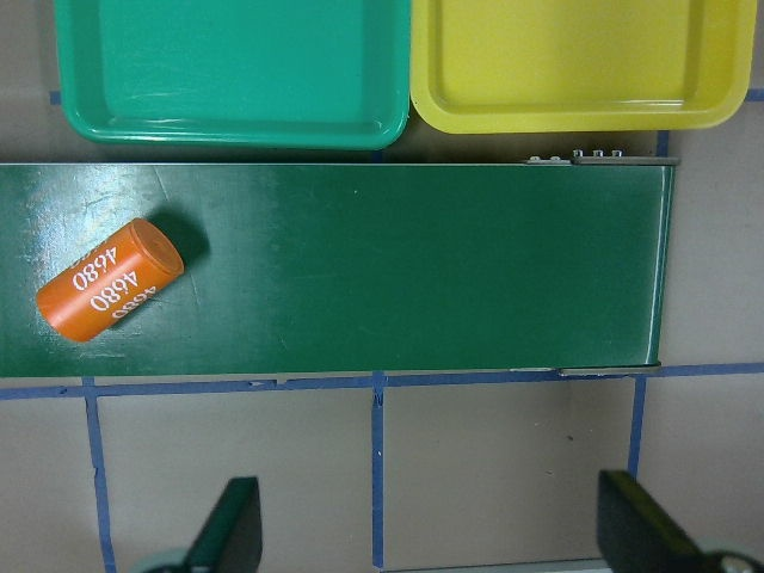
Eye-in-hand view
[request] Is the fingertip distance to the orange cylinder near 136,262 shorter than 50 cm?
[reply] Yes.
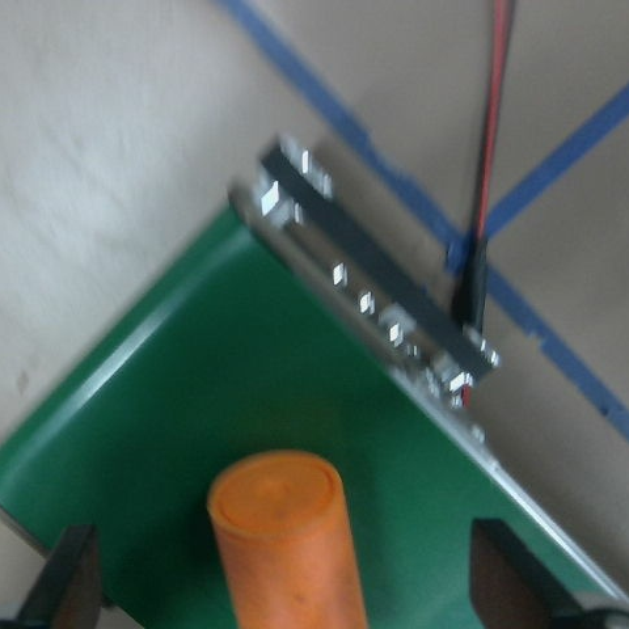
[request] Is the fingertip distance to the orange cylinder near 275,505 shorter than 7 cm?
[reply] Yes.
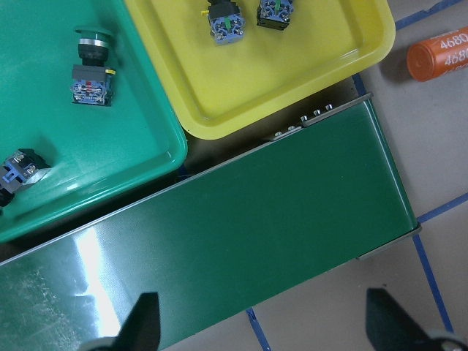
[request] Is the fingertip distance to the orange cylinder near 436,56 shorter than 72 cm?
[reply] Yes.
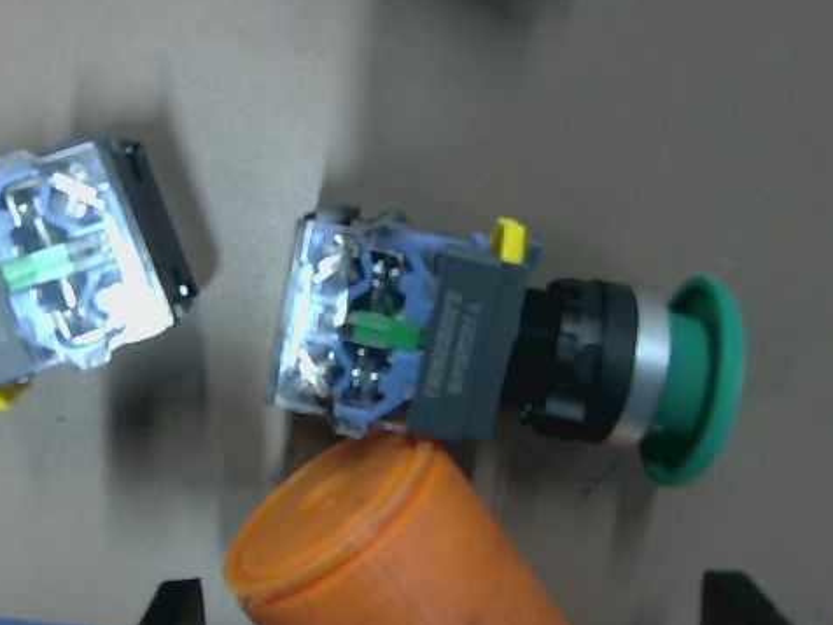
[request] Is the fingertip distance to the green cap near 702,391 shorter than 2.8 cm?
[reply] No.
